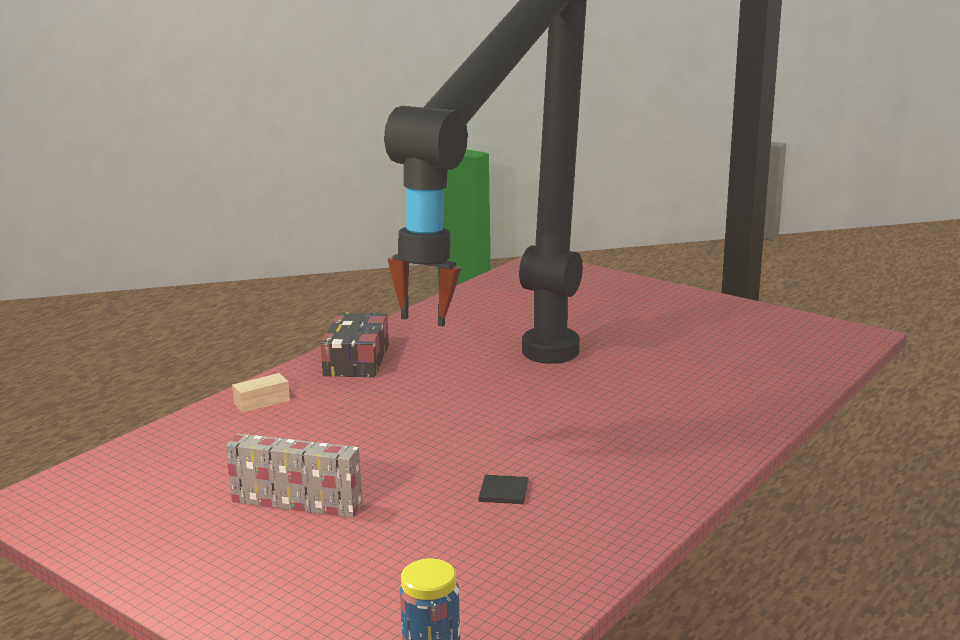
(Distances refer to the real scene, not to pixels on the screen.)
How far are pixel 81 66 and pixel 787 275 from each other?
106.38 inches

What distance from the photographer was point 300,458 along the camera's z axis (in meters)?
1.57

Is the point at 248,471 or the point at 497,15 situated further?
the point at 497,15

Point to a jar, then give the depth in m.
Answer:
(429, 601), 1.191 m

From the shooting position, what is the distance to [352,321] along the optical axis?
6.905 ft

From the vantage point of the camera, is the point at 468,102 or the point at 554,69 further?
the point at 554,69

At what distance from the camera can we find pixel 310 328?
3889 mm

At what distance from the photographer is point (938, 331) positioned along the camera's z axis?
3759 millimetres

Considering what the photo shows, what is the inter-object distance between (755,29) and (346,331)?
1991 mm

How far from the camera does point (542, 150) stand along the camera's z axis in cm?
198.9

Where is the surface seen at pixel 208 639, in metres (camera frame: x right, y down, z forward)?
(-0.324, 0.381, 1.341)

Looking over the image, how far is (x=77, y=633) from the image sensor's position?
92.20 inches

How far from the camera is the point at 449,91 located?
1627 millimetres

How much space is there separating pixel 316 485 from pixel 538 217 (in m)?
0.69

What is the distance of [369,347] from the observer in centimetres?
200.7

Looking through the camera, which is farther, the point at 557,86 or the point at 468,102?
the point at 557,86

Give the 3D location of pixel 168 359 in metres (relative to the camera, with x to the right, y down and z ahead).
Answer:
(-1.015, 0.129, 3.663)

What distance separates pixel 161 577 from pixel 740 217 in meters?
2.64

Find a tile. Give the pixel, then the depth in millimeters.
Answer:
[503, 489], 1637 millimeters
